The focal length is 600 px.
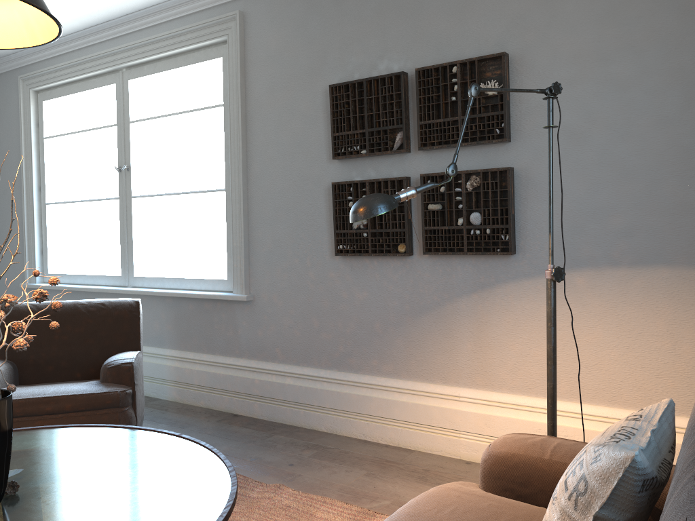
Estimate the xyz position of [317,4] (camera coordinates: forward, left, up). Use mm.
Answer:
(3473, 170, 1456)

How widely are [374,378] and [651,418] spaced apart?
212 centimetres

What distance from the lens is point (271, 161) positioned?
371cm

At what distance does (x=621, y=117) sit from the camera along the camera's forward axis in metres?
2.61

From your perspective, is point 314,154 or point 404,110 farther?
point 314,154

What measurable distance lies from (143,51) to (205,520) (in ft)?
12.3

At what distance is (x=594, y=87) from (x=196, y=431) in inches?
111

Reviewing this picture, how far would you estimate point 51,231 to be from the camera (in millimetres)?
5285

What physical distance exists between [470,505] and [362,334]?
6.17 feet

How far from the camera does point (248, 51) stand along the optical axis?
3778mm

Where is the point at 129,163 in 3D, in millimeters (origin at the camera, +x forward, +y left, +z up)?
(4514, 1637, 696)

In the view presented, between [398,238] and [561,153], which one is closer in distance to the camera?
[561,153]

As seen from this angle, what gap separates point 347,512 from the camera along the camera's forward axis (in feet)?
7.86

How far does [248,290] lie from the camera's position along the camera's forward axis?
12.6 feet

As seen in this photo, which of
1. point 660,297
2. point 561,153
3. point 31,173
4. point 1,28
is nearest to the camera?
point 1,28

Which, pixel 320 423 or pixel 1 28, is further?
pixel 320 423

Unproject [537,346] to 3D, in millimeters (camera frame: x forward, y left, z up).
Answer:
(2849, -898, -428)

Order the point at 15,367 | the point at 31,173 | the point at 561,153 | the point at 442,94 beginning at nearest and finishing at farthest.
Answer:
1. the point at 561,153
2. the point at 442,94
3. the point at 15,367
4. the point at 31,173

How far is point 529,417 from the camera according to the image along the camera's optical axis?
2852mm

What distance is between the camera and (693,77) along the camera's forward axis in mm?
2462

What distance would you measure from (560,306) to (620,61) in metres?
1.11

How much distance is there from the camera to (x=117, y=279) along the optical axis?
464 centimetres

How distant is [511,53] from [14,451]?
102 inches
